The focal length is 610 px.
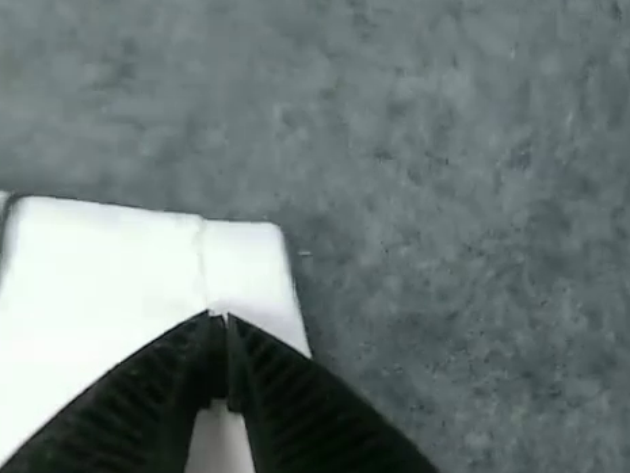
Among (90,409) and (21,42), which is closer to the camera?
(90,409)

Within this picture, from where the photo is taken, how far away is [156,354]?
0.375ft

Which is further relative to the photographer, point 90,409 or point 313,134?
point 313,134

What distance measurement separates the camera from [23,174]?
0.14 m

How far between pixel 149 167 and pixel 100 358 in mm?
46

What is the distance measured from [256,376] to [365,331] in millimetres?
42

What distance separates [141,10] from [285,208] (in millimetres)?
60

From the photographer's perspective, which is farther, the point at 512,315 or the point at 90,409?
the point at 512,315

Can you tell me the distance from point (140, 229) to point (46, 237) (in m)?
0.02

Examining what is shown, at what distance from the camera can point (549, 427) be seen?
151 mm

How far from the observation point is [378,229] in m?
0.15

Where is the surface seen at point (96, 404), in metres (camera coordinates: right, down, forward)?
(-0.036, 0.028, 0.099)

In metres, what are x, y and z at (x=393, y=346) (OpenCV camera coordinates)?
(0.019, 0.026, 0.148)

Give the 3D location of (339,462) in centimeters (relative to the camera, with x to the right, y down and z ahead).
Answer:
(0.4, 3.3, 9.1)

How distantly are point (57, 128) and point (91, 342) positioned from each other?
0.170 feet

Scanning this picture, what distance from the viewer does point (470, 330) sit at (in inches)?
5.93

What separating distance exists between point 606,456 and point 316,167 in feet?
0.32

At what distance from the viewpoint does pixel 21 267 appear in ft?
0.44

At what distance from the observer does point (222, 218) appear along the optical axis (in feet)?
0.48

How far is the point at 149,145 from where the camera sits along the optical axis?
14.6 centimetres

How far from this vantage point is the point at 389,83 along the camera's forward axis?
0.502 feet
